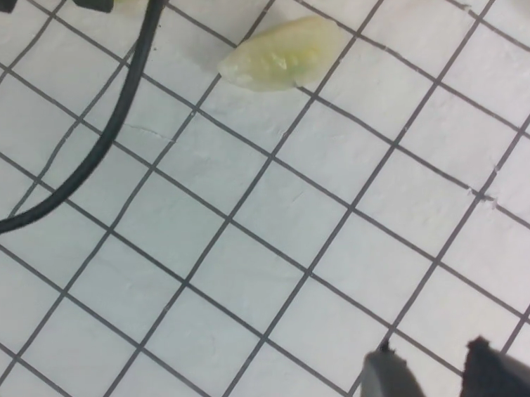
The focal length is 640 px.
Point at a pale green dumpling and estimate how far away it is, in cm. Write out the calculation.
Pixel: (283, 58)
Endpoints: (223, 78), (343, 38)
Apparent size = √((343 - 223)² + (78 - 38)²) = 126 px
True size ≈ 6.9 cm
Distance from the camera = focal length · true size / apparent size = 640 · 6.9 / 126 = 35.0 cm
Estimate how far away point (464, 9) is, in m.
0.337
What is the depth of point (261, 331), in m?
0.318
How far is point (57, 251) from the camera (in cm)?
33.4
